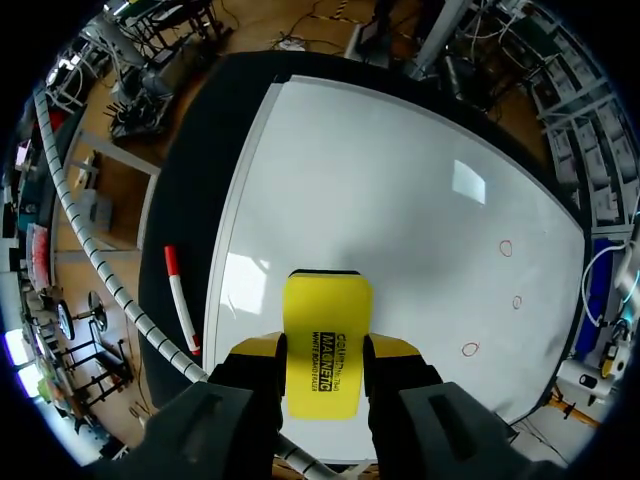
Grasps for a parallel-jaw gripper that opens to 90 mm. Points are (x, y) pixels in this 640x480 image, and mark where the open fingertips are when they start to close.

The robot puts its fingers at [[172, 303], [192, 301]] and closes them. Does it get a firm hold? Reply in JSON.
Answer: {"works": true}

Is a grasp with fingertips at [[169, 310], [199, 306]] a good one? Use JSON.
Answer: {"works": true}

